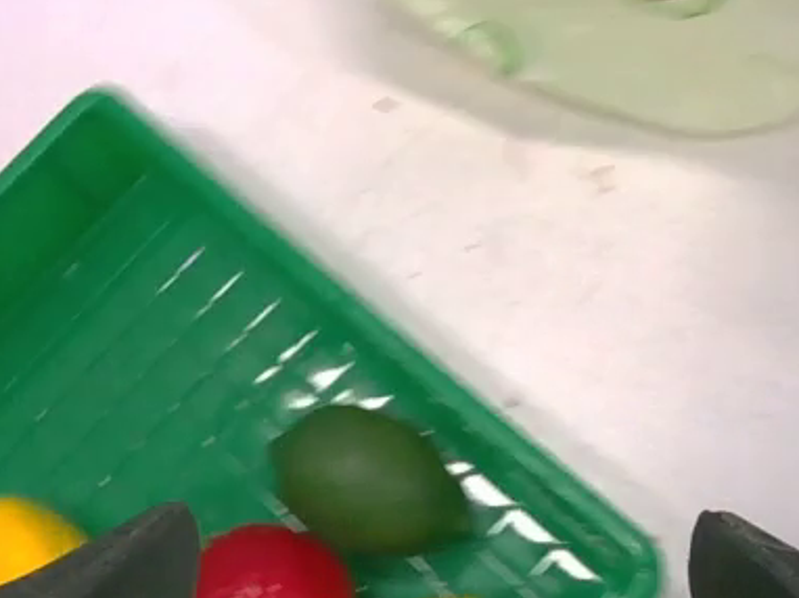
<question>Which vertical edge of the frame is not the closest one to the plastic bag @ (689, 21), left or right?
A: left
B: right</question>
<answer>A</answer>
<question>Is the plastic bag @ (689, 21) closer to the image's right edge than to its left edge?
A: yes
B: no</question>
<answer>A</answer>
<question>Suppose a toy car drives from the tray @ (78, 366) straight to the photo's left side. Does it have to cross the middle of the photo?
A: yes
B: no</question>
<answer>B</answer>
